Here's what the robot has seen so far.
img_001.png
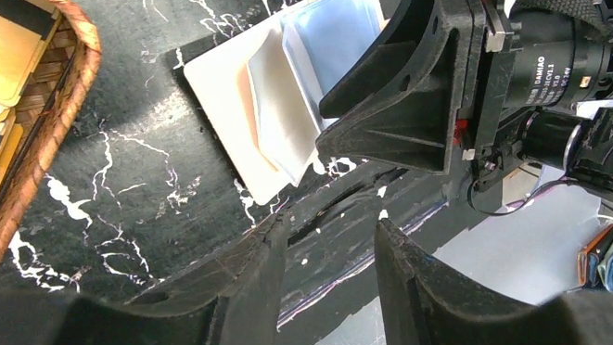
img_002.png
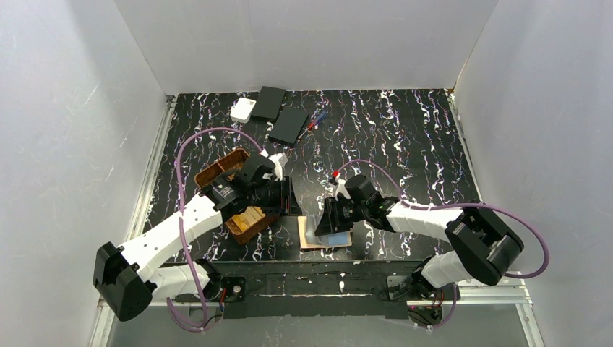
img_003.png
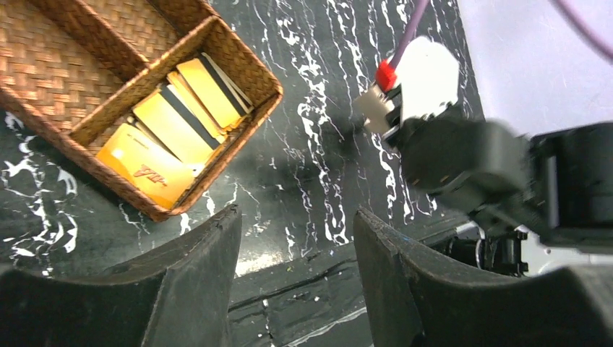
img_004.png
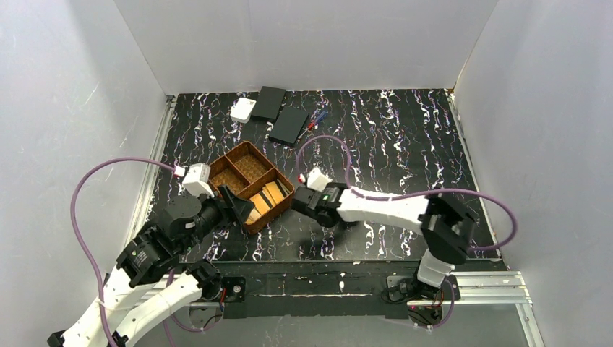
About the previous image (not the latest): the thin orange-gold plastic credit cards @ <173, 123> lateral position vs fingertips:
13.8 cm to the left.
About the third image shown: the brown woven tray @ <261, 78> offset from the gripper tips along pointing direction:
23.5 cm.
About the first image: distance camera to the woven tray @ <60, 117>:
15.1 cm.
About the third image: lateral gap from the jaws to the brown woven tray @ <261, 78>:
4.2 cm to the left.
